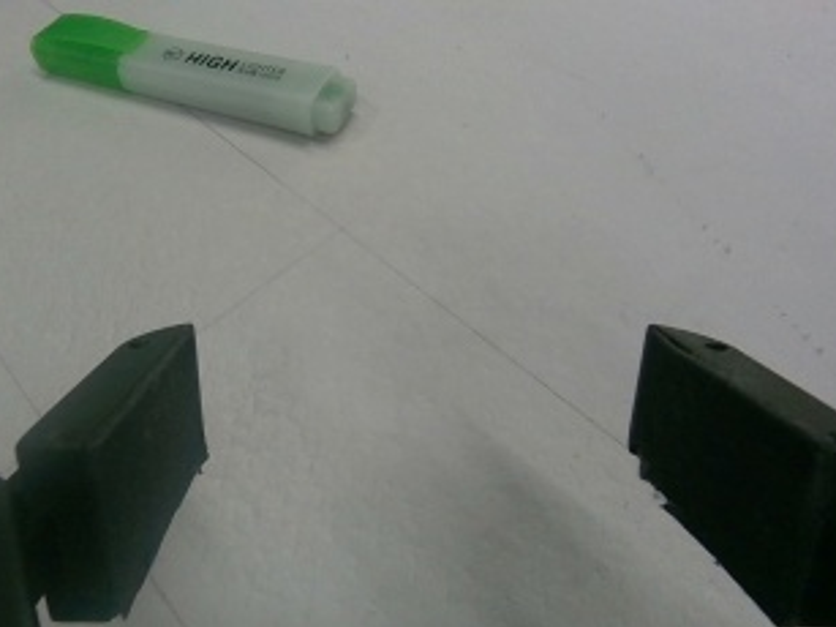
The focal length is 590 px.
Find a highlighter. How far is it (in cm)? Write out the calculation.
Location: (197, 74)
Edges: (185, 105), (199, 41)
Size in the image = sqrt((199 - 185)^2 + (105 - 41)^2) = 66 px
Physical size ≈ 2.3 cm
Distance from the camera = focal length * physical size / size in the image = 590 * 2.3 / 66 = 20.6 cm
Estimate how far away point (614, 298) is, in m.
0.159
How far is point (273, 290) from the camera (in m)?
0.163
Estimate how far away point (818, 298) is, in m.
0.158
